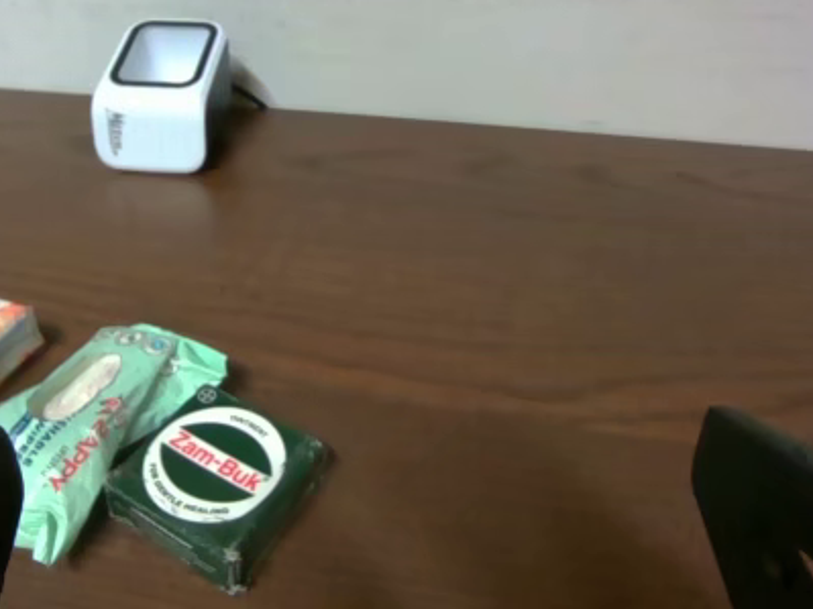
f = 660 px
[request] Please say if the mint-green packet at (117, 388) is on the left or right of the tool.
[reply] left
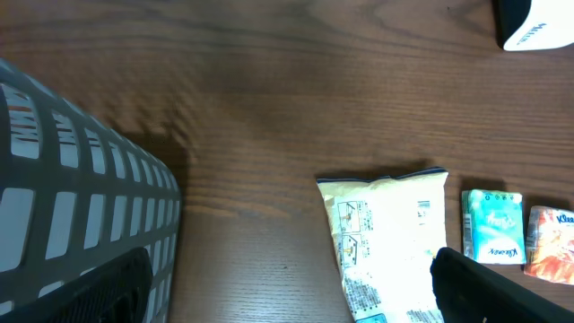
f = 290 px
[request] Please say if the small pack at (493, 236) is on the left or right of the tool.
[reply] right
